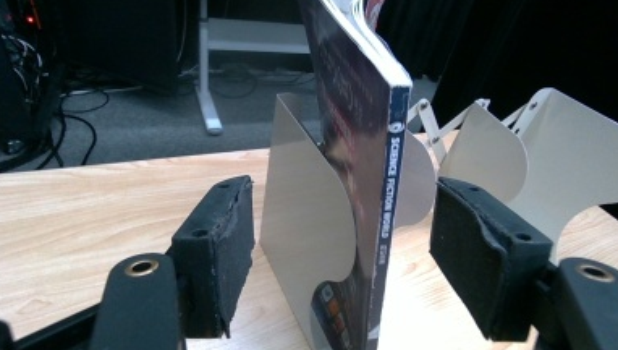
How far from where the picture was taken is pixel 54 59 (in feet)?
5.271

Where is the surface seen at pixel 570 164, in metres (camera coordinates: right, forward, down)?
(0.294, 0.392, -0.012)

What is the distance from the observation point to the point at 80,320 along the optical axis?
0.060m

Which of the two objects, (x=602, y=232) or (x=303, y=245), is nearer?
(x=303, y=245)

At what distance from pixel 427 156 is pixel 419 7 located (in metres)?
2.415

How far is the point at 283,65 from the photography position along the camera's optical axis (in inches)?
89.02

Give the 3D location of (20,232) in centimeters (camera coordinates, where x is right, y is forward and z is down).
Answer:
(-27.5, 33.0, 5.5)

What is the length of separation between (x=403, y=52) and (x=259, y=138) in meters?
1.450

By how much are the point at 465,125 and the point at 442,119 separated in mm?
1313

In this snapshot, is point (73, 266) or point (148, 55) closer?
point (73, 266)

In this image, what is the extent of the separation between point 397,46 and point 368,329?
2.571 m

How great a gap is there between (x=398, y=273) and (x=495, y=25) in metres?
1.259

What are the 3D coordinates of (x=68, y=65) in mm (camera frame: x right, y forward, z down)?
(-1156, 1689, -525)

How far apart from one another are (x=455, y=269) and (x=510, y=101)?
4.917 ft

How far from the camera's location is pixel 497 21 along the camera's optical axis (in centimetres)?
127.1

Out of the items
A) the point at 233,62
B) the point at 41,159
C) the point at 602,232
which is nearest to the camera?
the point at 602,232

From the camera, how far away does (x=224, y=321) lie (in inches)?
2.92

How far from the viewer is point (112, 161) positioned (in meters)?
1.360

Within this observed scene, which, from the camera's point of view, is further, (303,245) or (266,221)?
(266,221)

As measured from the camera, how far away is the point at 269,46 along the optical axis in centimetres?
180.9

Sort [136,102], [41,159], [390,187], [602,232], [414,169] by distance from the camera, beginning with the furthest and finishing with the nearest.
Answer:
[136,102] > [41,159] > [602,232] > [414,169] > [390,187]

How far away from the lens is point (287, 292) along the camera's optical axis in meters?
0.321

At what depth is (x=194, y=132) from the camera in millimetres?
1603
